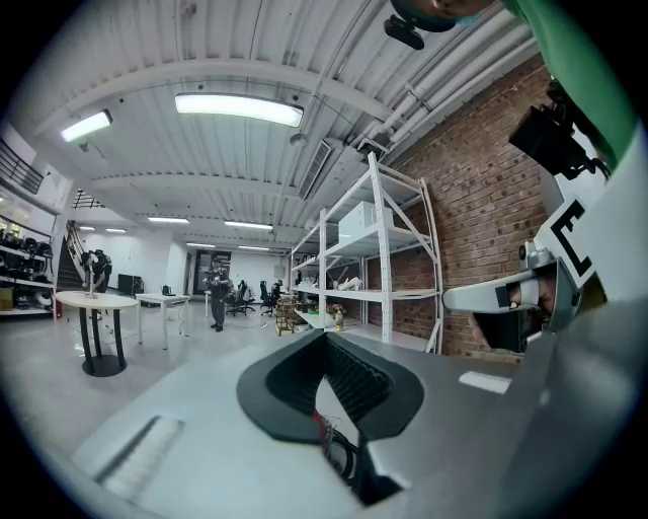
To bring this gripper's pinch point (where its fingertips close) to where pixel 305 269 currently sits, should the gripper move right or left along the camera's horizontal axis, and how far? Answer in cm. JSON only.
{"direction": "left", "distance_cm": 34.5}

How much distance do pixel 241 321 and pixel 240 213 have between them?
2.923 meters

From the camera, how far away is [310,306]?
2.590m

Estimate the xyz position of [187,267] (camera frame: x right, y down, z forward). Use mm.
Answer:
(-5433, 427, 5065)

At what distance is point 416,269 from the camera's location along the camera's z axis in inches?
50.17

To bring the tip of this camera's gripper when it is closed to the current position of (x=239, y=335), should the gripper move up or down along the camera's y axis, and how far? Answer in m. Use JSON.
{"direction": "down", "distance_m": 1.545}

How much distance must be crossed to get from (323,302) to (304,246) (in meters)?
1.560

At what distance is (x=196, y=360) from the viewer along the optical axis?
1.435 metres

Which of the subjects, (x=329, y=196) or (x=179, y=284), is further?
(x=179, y=284)

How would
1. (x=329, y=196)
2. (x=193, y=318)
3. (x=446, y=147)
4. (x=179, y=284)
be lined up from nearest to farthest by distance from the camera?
(x=446, y=147)
(x=329, y=196)
(x=193, y=318)
(x=179, y=284)

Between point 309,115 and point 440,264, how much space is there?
1.985 metres

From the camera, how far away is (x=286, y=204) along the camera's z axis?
3351 mm

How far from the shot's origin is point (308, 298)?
10.636 feet

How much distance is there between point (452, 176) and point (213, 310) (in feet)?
14.326

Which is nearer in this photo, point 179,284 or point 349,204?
point 349,204

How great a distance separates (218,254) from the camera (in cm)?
522.8

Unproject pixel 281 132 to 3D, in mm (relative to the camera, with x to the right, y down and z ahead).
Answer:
(-487, -1537, 1555)

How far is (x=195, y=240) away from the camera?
4864 millimetres

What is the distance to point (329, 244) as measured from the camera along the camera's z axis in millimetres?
2836

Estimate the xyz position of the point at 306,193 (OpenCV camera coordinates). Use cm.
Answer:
(-25.1, -105.3, 241.9)

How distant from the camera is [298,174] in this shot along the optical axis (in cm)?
241.1

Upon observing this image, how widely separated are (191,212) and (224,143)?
2.858 m

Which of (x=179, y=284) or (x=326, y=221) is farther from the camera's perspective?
(x=179, y=284)

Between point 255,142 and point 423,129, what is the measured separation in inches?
78.36

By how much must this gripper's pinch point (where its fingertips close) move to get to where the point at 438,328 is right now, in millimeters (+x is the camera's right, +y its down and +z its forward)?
(868, 487, 806)

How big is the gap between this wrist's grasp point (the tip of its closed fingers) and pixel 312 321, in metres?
1.989

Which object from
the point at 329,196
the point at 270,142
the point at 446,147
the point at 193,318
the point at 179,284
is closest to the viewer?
the point at 446,147
